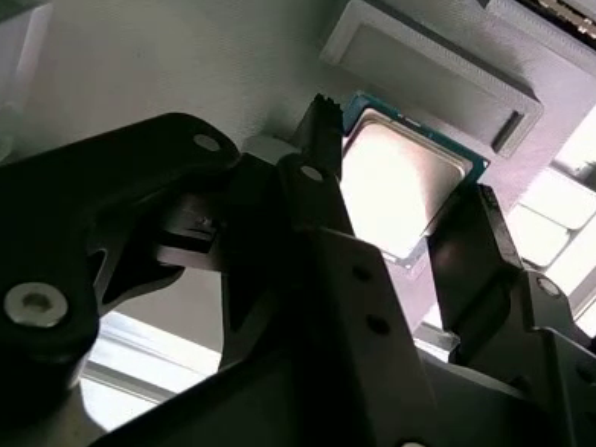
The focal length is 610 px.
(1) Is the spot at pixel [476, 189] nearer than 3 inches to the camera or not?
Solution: No.
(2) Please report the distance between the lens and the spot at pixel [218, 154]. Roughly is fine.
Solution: 4 inches.
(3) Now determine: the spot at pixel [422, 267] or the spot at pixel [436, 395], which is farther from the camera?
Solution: The spot at pixel [422, 267].
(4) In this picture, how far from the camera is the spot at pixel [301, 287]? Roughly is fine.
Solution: 4 inches.
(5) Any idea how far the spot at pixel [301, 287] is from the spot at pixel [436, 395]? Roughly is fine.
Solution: 1 inch.
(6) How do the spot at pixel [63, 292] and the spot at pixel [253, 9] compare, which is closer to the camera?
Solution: The spot at pixel [63, 292].
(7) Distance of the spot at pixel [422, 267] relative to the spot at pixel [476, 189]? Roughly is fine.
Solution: 2 inches.
